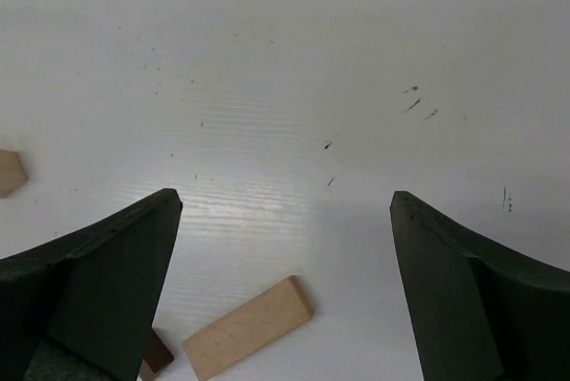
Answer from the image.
### need width of the plank
Give it in millimeters.
31

### depth of the plank
Give it in millimeters.
276

### How far does the plank extend at its longest (millimeters)?
93

